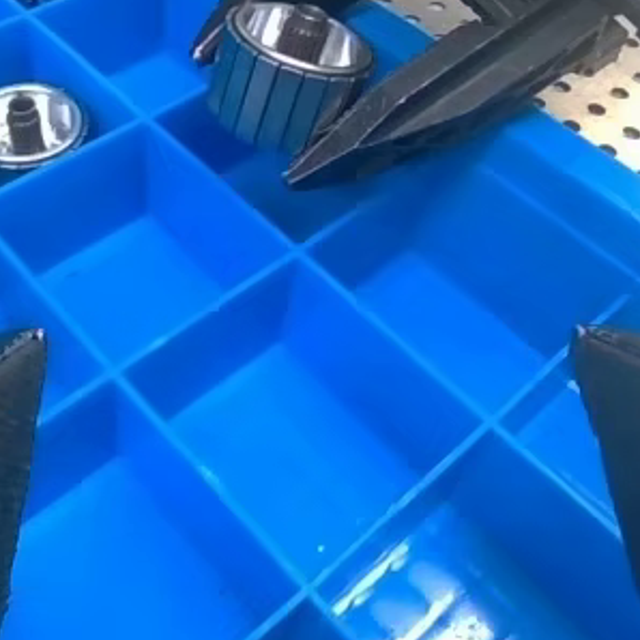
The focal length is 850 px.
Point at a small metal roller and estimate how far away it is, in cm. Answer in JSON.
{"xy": [288, 63], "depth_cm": 18.2}
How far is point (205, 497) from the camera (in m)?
0.164
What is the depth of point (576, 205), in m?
0.192
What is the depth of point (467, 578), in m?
0.181
